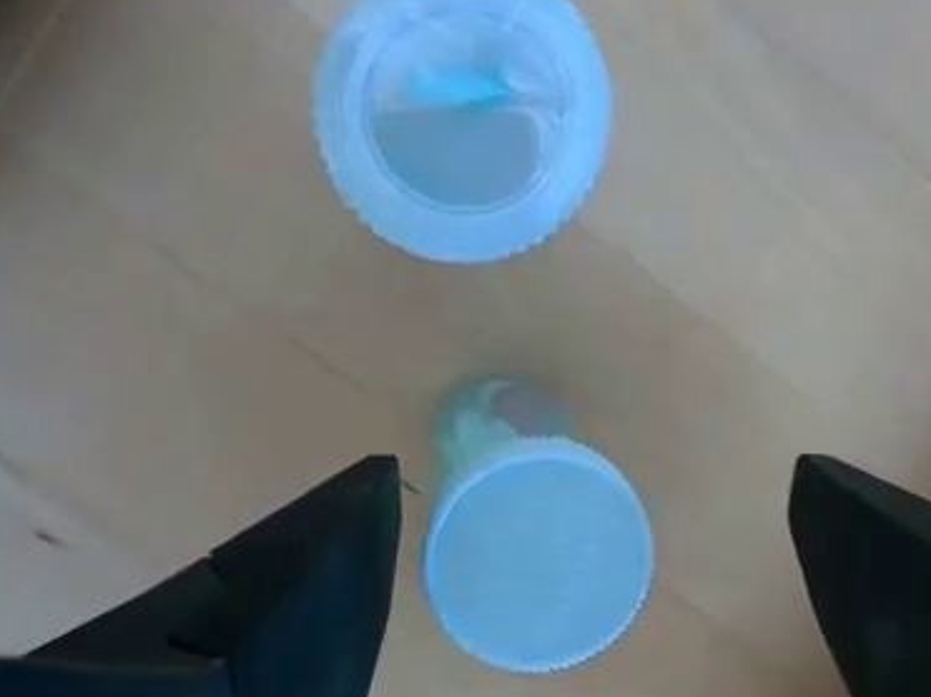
1. Say the depth of the white-capped bottle seen at [540, 555]. I need it in millimeters. Answer in a sentence.
The white-capped bottle seen at [540, 555] appears at a camera distance of 91mm.
2. How far should the hand move laterally to line up with the white-capped bottle seen at [540, 555] (millimeters)? Answer in a sentence.
The side-to-side move that centers the gripper on the white-capped bottle seen at [540, 555] is 7mm to the left.
